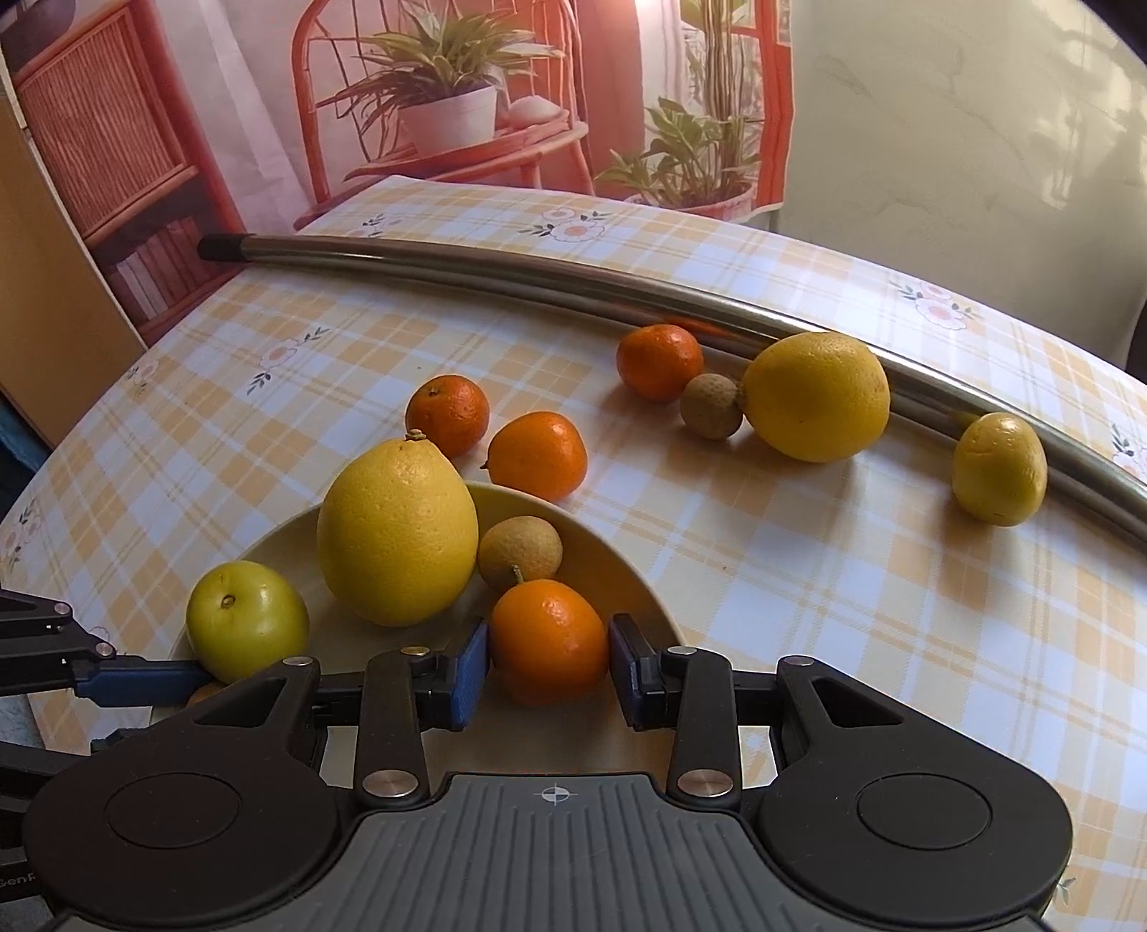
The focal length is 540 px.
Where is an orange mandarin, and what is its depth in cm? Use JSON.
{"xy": [549, 639], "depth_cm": 12.9}
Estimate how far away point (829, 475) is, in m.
0.209
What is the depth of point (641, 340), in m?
0.232
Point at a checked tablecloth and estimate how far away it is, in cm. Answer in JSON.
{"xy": [789, 574], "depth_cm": 18.7}
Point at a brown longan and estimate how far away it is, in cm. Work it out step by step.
Pixel: (518, 553)
Edges: (477, 562), (561, 540)
Size in pixels = sqrt((561 - 477)^2 + (562 - 540)^2) = 87 px
True size ≈ 2.9 cm
Distance = focal length * true size / size in pixels = 540 * 2.9 / 87 = 18.0 cm
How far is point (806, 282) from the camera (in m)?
0.300
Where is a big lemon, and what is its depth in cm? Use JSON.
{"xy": [816, 395], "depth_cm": 18.2}
